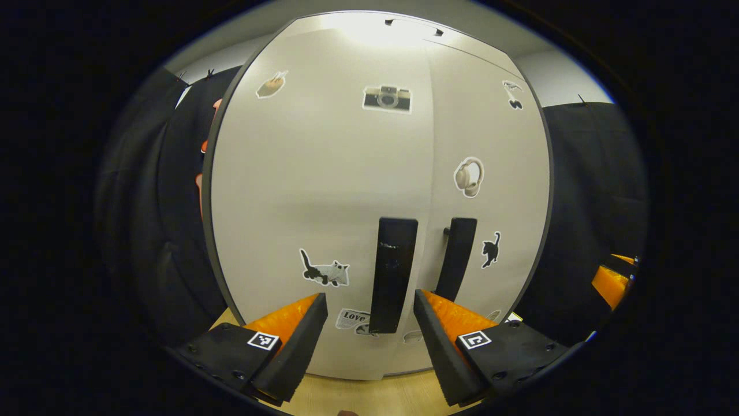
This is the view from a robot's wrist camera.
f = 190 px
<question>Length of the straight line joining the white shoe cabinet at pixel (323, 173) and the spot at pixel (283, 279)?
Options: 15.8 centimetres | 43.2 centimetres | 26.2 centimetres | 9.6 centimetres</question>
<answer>15.8 centimetres</answer>
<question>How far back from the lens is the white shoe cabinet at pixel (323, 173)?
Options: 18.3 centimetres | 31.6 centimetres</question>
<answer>18.3 centimetres</answer>
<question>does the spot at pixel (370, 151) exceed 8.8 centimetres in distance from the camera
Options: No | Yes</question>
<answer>Yes</answer>
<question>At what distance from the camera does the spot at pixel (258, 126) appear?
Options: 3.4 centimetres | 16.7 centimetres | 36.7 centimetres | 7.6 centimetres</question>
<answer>16.7 centimetres</answer>
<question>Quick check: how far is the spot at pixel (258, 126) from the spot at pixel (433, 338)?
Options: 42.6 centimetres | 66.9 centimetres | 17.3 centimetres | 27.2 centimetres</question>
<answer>27.2 centimetres</answer>
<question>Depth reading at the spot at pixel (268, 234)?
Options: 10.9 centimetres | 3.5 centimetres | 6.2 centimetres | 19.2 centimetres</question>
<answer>19.2 centimetres</answer>
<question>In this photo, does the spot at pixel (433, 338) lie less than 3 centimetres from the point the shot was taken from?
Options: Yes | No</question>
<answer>No</answer>
